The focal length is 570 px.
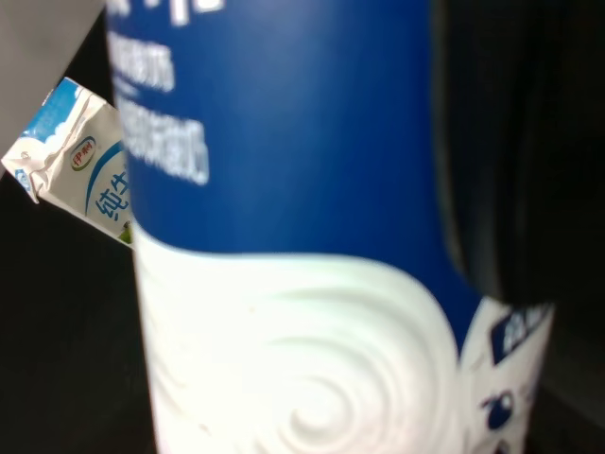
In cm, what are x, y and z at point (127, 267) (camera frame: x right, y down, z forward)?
(-12.7, 3.1, 41.8)

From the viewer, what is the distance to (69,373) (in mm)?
400

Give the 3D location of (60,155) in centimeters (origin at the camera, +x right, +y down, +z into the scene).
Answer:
(-13.9, -3.9, 33.2)

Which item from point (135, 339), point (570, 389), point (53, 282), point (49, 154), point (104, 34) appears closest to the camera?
point (570, 389)

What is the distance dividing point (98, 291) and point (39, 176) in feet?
0.366

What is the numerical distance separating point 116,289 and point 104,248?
1.43 inches

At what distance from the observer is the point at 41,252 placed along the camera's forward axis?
17.53 inches

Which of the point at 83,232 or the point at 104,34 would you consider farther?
the point at 104,34

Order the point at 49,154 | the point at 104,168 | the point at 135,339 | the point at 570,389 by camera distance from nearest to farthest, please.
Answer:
the point at 570,389 → the point at 49,154 → the point at 104,168 → the point at 135,339

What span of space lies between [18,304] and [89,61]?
0.217 metres

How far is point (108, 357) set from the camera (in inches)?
15.58

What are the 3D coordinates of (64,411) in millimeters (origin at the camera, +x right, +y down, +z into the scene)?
(-159, 126, 390)

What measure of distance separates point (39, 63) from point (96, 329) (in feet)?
0.845

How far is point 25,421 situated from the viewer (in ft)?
1.297

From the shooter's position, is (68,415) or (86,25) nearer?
(68,415)

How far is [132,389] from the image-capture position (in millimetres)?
382

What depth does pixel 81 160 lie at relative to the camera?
0.343 meters

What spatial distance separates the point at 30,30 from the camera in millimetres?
512

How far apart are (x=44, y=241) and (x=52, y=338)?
78mm

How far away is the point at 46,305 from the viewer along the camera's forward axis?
42.6 centimetres

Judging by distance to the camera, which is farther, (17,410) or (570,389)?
(17,410)

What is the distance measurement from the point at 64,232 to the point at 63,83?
0.491 feet

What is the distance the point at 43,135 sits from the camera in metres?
0.336
